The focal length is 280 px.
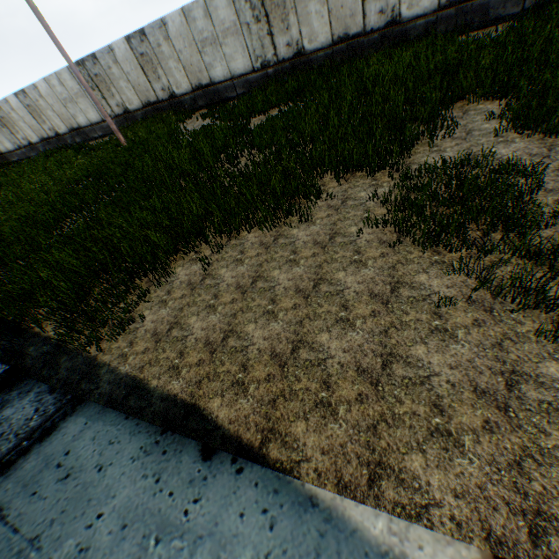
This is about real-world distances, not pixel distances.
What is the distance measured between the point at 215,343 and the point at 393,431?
228cm

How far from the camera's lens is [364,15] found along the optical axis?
34.0ft

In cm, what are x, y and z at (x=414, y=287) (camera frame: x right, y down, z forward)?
(161, 10, 337)

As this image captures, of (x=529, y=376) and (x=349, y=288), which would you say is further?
(x=349, y=288)

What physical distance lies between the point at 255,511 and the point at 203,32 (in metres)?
16.6

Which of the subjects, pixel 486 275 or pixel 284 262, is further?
pixel 284 262

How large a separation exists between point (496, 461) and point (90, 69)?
2214 cm

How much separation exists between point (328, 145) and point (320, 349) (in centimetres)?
499

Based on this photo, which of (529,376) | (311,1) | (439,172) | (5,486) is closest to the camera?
(529,376)

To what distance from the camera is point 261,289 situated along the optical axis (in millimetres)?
4160

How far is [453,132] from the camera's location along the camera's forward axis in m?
5.39

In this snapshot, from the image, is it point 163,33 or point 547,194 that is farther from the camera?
point 163,33

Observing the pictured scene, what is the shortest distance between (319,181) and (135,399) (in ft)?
16.3

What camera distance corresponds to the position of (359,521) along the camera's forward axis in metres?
2.07

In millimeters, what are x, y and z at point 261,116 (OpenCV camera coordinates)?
(-700, -6173, 10691)

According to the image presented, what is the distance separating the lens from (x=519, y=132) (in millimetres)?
4896

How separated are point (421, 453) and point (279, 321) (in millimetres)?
1979

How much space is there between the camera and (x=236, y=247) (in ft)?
16.8

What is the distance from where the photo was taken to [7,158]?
23.8 metres

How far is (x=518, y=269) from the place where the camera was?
2.84 m

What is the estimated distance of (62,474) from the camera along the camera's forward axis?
285 cm

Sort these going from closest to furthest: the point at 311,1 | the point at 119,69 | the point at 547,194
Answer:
the point at 547,194
the point at 311,1
the point at 119,69

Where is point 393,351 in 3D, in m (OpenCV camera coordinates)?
(1.18, 0.75, 2.91)
